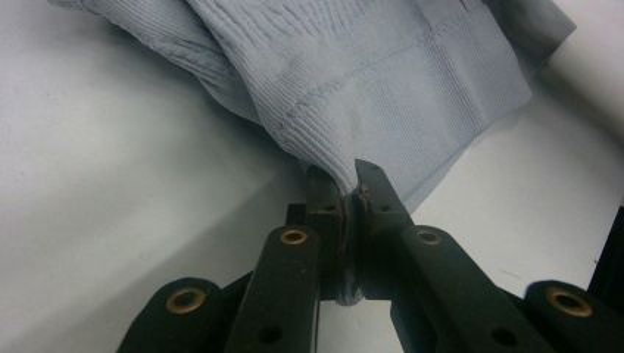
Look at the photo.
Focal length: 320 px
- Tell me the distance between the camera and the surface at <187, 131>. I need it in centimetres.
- The camera sees the surface at <187, 131> at a depth of 12.2cm.
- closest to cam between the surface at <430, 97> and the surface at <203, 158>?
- In this photo, of the surface at <430, 97> and the surface at <203, 158>, the one closer to the camera is the surface at <203, 158>.
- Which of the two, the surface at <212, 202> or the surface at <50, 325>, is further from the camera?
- Out of the surface at <212, 202> and the surface at <50, 325>, the one further from the camera is the surface at <212, 202>.
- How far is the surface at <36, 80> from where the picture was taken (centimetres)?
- Looking through the camera, the surface at <36, 80> is about 11.1cm away.
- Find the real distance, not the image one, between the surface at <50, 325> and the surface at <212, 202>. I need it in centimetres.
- Measured point to point, the surface at <50, 325> and the surface at <212, 202> are 5.5cm apart.
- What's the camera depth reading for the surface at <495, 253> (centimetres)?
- Looking through the camera, the surface at <495, 253> is about 14.7cm away.
